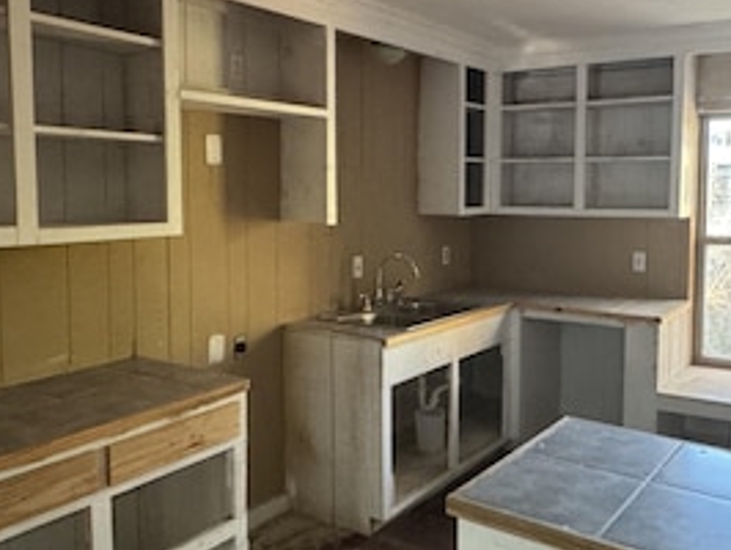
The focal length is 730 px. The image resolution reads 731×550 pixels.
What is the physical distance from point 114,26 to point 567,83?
8.31 ft

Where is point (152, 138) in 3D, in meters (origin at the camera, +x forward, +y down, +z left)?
(2.52, -0.46, 0.69)

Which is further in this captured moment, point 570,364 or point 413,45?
point 570,364

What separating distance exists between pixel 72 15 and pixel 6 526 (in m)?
1.62

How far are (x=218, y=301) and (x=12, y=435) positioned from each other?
119cm

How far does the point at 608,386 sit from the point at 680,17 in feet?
6.98

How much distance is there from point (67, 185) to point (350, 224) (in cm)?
152

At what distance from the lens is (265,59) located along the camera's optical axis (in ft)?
10.3

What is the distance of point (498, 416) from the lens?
4.44 meters

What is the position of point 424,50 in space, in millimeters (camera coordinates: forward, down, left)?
(3649, -1145, -320)

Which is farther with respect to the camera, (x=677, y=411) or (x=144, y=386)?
(x=677, y=411)

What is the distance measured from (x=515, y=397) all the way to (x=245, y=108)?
220cm

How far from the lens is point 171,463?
2350mm

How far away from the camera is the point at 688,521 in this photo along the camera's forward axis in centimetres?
131

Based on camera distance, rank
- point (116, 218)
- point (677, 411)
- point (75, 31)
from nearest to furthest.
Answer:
point (75, 31) < point (116, 218) < point (677, 411)

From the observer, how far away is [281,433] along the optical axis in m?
3.51

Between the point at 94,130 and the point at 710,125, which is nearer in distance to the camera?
the point at 94,130

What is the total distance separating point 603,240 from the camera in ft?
14.1

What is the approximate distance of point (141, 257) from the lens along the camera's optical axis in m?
2.89

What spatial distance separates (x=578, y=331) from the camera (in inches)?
172

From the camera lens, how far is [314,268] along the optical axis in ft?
11.9

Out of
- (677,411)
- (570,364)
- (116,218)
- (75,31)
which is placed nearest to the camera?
(75,31)

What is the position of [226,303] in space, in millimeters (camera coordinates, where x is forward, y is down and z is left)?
(3203, 114, 565)
